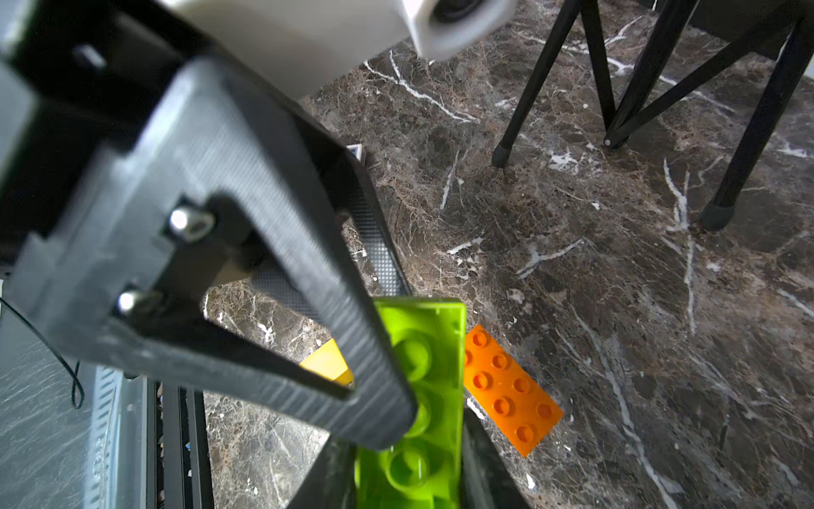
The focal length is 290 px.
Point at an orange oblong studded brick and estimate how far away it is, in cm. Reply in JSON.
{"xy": [518, 405], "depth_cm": 16.1}
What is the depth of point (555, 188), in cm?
31.0
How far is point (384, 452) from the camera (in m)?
0.08
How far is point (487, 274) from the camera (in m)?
0.29
